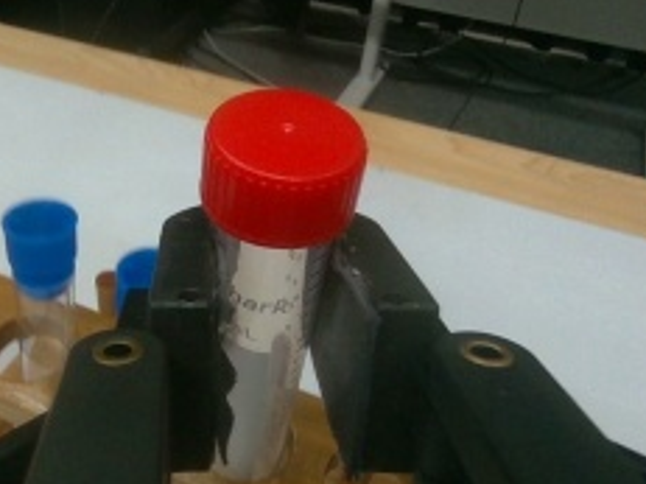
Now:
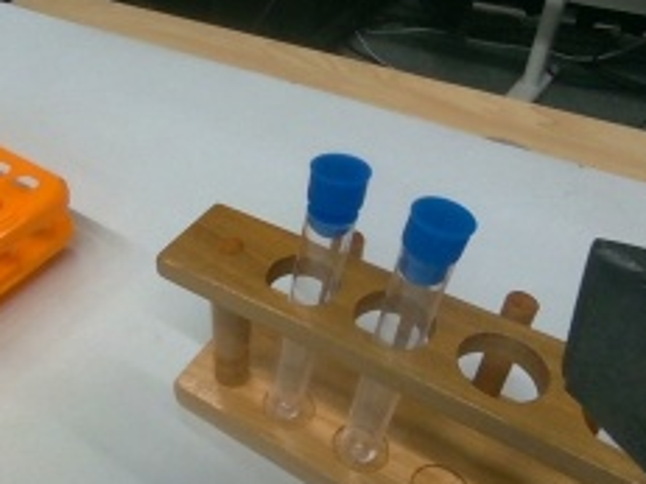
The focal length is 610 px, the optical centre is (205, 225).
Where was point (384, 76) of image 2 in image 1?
[200, 82]
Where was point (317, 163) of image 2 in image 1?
[12, 216]
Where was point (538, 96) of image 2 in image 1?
[373, 90]
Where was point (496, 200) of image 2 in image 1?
hidden
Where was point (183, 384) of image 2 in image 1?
out of view
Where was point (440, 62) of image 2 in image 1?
[284, 60]
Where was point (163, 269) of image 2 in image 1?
out of view
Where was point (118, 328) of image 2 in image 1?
out of view
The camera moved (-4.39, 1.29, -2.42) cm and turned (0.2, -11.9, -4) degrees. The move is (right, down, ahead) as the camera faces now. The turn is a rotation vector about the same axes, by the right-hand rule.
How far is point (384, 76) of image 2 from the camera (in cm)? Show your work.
Match in image 1: (200, 82)
Lens distortion: small
Corrected for the turn = (200, 82) rotated by (-0.2, 11.9, 4) degrees = (338, 86)
Shift in x = 338 - 384 = -46 px
Pixels from centre = 338 - 205 = 133 px
Depth = (focal length * move right - pixels from centre * move ahead) / shift = (610 * (-4.39) - 133 * (-2.42)) / (-46) = (-2677.9 - (-321.86)) / (-46) = -2356.04 / (-46) = 51.2 cm
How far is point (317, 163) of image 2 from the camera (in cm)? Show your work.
Match in image 1: (12, 216)
Lens distortion: small
Corrected for the turn = (12, 216) rotated by (-0.2, 11.9, 4) degrees = (145, 210)
Shift in x = 145 - 317 = -172 px
Pixels from centre = 145 - 205 = -60 px
Depth = (focal length * move right - pixels from centre * move ahead) / shift = (610 * (-4.39) - (-60) * (-2.42)) / (-172) = (-2677.9 - 145.2) / (-172) = -2823.1 / (-172) = 16.4 cm
